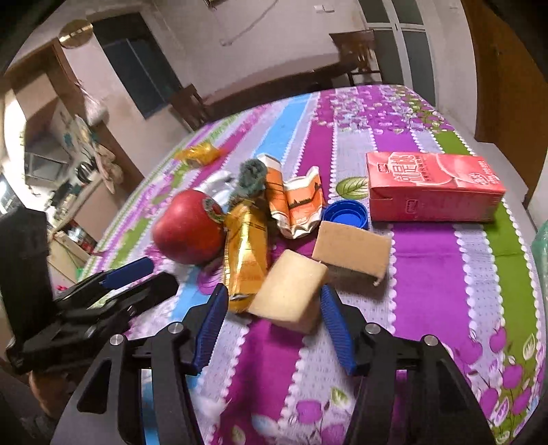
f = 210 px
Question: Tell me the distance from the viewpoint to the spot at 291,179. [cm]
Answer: 24.0 cm or so.

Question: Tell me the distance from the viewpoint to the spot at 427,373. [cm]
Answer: 4.4 cm or so.

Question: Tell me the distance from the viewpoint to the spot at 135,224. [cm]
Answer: 35.5 cm or so.

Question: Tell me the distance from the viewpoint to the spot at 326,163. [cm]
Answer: 24.5 cm or so.

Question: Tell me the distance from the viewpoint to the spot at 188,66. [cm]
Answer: 158.5 cm or so.

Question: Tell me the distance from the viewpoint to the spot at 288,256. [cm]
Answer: 13.2 cm or so.

